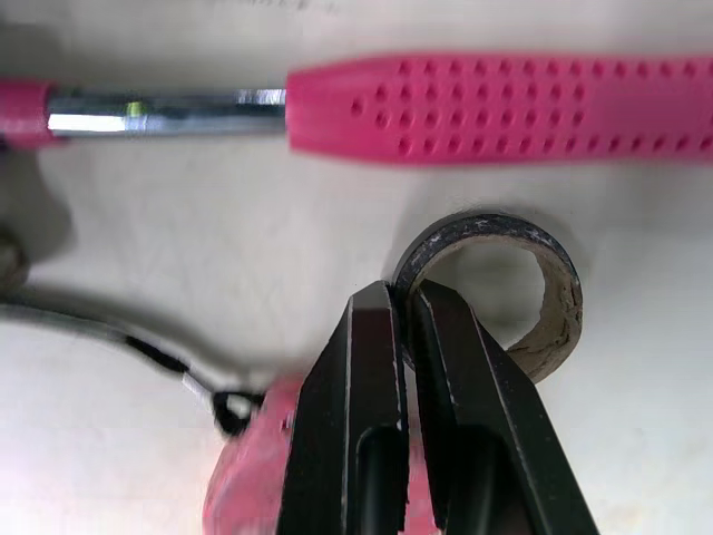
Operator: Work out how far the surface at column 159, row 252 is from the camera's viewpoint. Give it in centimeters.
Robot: 10.0 cm
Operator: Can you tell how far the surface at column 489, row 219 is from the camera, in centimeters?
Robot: 9.4 cm
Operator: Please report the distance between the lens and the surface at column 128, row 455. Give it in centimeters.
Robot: 12.2 cm
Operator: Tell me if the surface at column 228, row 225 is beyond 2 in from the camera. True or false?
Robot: True
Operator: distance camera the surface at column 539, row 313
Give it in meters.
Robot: 0.107 m
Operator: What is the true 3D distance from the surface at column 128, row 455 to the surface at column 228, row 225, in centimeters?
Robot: 7.5 cm
